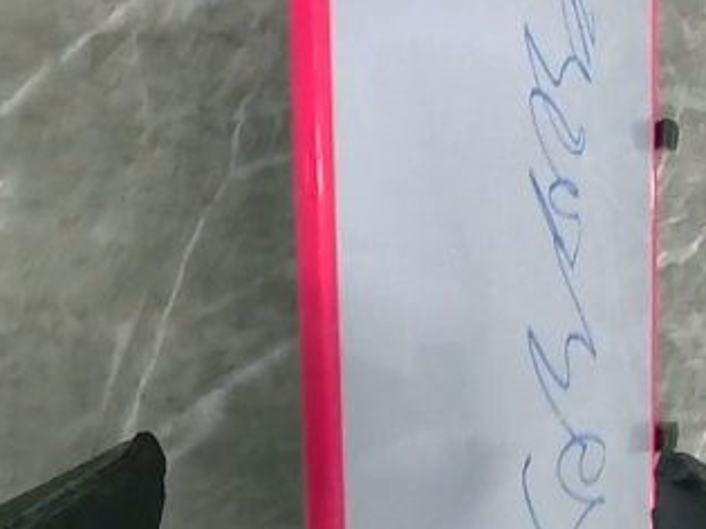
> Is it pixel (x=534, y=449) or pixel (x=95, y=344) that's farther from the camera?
pixel (x=95, y=344)
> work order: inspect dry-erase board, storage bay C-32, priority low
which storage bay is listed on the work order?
the work order lists storage bay C-32.
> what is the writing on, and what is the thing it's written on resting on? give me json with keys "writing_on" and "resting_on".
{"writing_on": "white board", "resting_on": "grey marbled surface"}
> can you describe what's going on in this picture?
a white board with a bright pinkish-red frame lies on a grey marbled surface, with loose blue handwriting running along one side of it. dark gripper tips poke in at the lower left and lower right corners.
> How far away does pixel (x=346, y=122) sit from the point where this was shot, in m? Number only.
0.163
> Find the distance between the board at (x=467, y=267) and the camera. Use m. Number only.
0.212
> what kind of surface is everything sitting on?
a grey marble-look surface
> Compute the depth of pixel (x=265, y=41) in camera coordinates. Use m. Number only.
0.367
